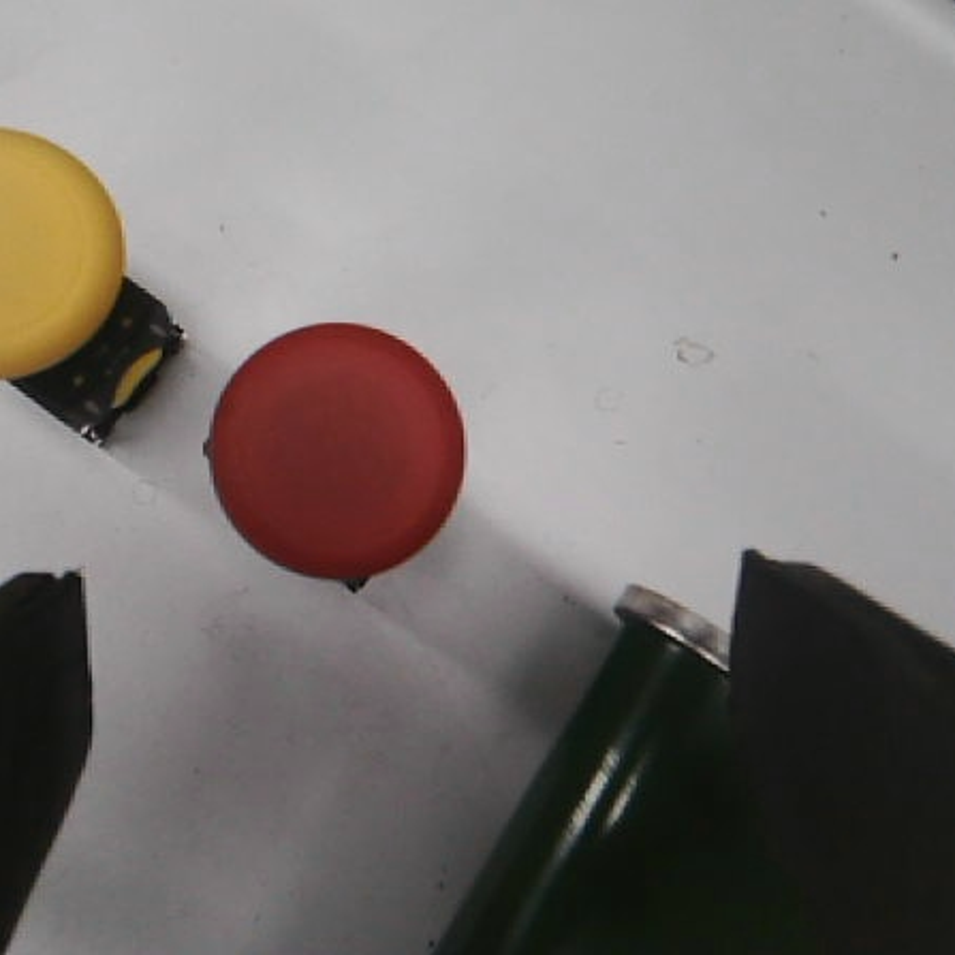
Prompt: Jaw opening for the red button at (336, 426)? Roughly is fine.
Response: 4 centimetres

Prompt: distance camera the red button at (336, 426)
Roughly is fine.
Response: 16 centimetres

